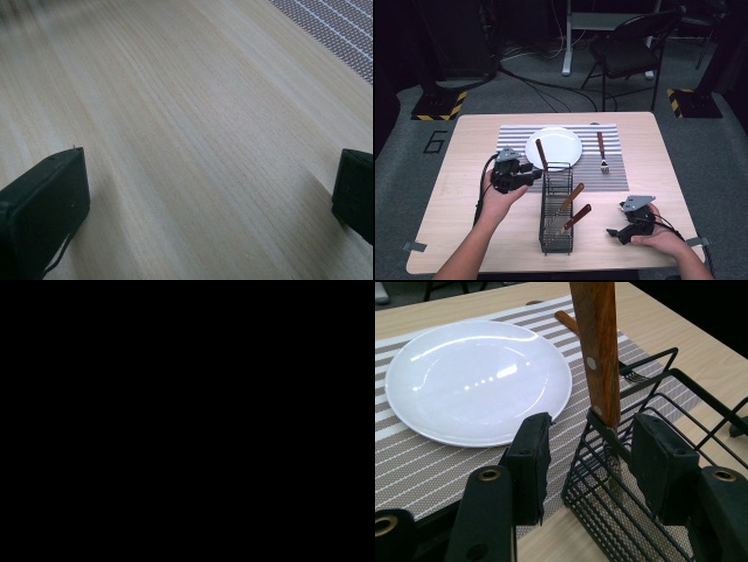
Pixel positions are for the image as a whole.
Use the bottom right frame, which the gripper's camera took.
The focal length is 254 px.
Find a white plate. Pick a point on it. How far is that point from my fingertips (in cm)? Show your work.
Where the fingertips would meet: at (592, 438), depth ≈ 11.4 cm
White plate: at (475, 374), depth ≈ 30.3 cm
Ahead = object depth - fingertip depth = 30.3 - 11.4 = 18.9 cm
Right of the fingertips ≈ -12.4 cm
Down from the fingertips ≈ -6.4 cm
Distance = √(ahead² + right² + down²) = √(18.9² + (-12.4)² + (-6.4)²) = 23.5 cm
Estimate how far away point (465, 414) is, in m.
0.267
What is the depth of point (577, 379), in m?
0.335
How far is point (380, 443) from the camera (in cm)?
23.7
